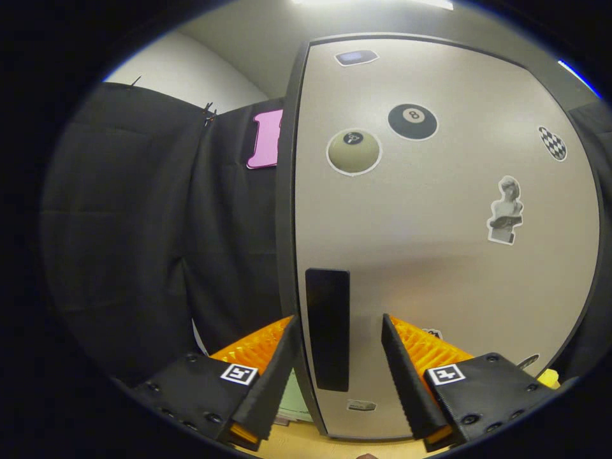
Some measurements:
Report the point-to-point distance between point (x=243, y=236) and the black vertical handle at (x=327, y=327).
About 0.586 m.

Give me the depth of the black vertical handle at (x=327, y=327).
About 0.155 m.

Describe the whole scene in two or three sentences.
A wide-angle camera looks at a pale metallic panel decorated with stickers, including pool balls and a classical-style bust, with a dark vertical rectangle near its left edge. Black cloth hangs to the left with a pink item in front of it near the panel. Two gripper fingers with orange ribbed parts and black-and-white markers reach in from the bottom.

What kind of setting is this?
It is an indoor space with dark cloth hung along the walls.

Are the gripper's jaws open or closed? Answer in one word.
Open

